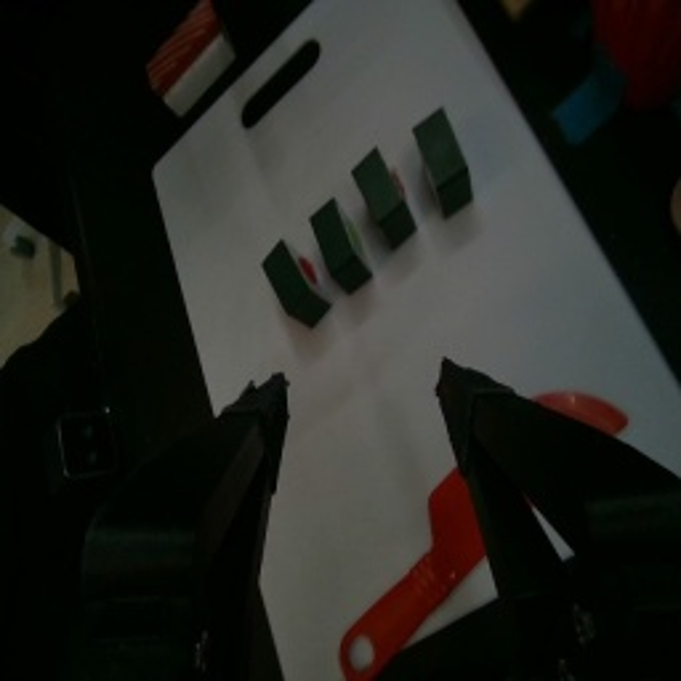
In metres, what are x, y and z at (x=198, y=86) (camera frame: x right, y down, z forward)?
(-0.131, -0.177, 0.385)

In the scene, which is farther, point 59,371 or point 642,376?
point 59,371

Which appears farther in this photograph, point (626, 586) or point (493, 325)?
point (493, 325)

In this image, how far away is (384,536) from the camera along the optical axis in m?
0.267

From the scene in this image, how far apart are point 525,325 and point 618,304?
0.163ft

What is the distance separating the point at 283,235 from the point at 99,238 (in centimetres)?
22.5

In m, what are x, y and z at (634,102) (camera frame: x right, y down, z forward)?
(0.173, -0.105, 0.243)

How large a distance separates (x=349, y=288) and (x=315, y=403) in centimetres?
6.6

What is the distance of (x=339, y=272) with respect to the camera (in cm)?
27.4

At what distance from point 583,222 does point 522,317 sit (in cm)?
5.5

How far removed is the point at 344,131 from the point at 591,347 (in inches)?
8.22

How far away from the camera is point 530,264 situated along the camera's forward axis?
0.257 metres

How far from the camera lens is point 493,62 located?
0.942ft

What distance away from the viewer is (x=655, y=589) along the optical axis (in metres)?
0.069

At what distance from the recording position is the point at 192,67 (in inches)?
14.65

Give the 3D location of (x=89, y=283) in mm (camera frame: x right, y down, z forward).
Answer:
(-257, -45, 424)

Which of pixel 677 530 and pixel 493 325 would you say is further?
pixel 493 325

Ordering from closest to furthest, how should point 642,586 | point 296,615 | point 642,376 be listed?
point 642,586 → point 642,376 → point 296,615

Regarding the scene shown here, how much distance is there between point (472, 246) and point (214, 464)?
0.227 meters

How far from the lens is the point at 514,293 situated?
0.846 feet

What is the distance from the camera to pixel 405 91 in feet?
1.020

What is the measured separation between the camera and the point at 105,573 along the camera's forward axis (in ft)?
0.231

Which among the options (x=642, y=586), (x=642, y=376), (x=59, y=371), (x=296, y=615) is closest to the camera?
(x=642, y=586)
